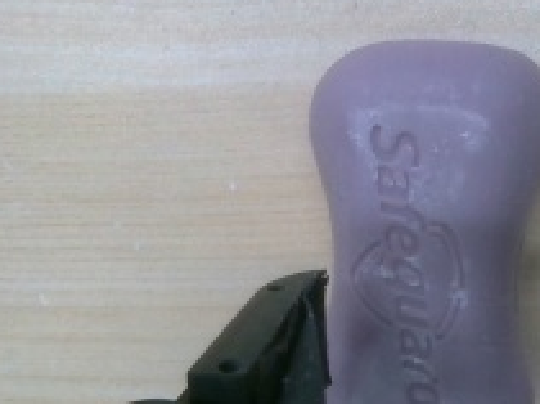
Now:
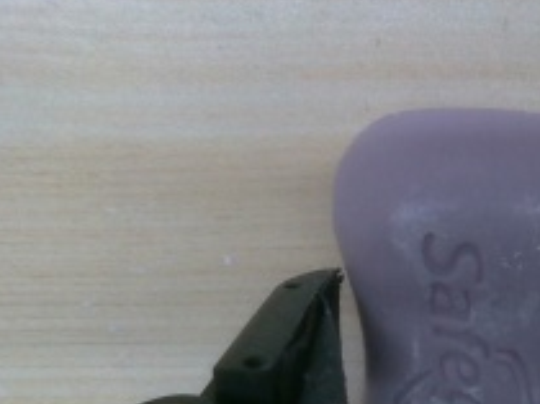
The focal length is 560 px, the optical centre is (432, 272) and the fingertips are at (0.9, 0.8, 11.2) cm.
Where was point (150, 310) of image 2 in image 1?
[168, 230]
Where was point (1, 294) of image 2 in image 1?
[52, 217]
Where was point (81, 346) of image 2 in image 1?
[112, 261]
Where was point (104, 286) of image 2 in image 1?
[133, 210]
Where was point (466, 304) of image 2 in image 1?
[406, 184]
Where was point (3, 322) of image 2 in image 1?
[52, 241]
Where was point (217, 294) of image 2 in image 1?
[222, 216]
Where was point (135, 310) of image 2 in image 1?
[156, 230]
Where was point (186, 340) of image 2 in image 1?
[196, 257]
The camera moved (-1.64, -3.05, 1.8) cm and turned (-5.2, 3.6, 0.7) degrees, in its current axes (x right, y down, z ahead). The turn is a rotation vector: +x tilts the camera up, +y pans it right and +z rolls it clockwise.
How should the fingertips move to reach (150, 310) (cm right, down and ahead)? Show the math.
In image 1: (168, 230)
Lens distortion: small
Corrected for the turn = (168, 230) rotated by (5.2, -3.6, -0.7) degrees = (120, 180)
Disparity in y = 180 - 310 = -130 px
Pixels from centre = 180 - 272 = -92 px
Depth = (focal length * move down - pixels from centre * move ahead) / disparity = (560 * (-3.05) - (-92) * 1.8) / (-130) = (-1708 - (-165.6)) / (-130) = -1542.4 / (-130) = 11.9 cm
Right of the camera = (x - centre x) * depth / focal length = (150 - 432) * 11.9 / 560 = -6.0 cm
Down from the camera = (y - centre y) * depth / focal length = (310 - 272) * 11.9 / 560 = 0.8 cm
Offset = (right, down, depth) - fingertips = (-6.0, 0.8, 11.9) - (0.9, 0.8, 11.2) = (-6.9, 0.0, 0.7) cm
Between the fingers? no
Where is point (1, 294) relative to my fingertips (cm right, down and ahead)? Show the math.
In image 1: (52, 217)
Lens distortion: small
Corrected for the turn = (52, 217) rotated by (5.2, -3.6, -0.7) degrees = (-8, 166)
Disparity in y = 166 - 294 = -128 px
Pixels from centre = 166 - 272 = -106 px
Depth = (focal length * move down - pixels from centre * move ahead) / disparity = (560 * (-3.05) - (-106) * 1.8) / (-128) = (-1708 - (-190.8)) / (-128) = -1517.2 / (-128) = 11.9 cm
Right of the camera = (x - centre x) * depth / focal length = (1 - 432) * 11.9 / 560 = -9.2 cm
Down from the camera = (y - centre y) * depth / focal length = (294 - 272) * 11.9 / 560 = 0.5 cm
Offset = (right, down, depth) - fingertips = (-9.2, 0.5, 11.9) - (0.9, 0.8, 11.2) = (-10.1, -0.3, 0.7) cm
Between the fingers? no
